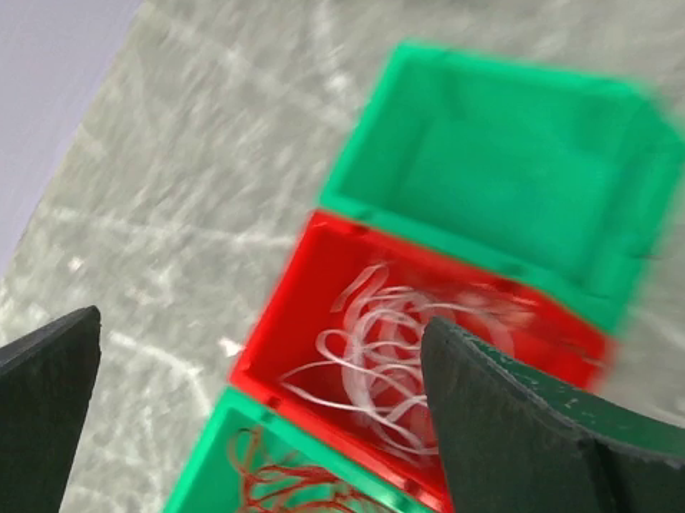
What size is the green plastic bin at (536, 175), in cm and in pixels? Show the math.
Actual size ~ 17.9 cm
Edges: (372, 99), (661, 225)
Size in pixels = sqrt((661 - 372)**2 + (225 - 99)**2) = 315 px
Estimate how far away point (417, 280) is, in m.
0.347
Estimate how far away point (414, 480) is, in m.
0.279
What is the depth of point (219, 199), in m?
0.483
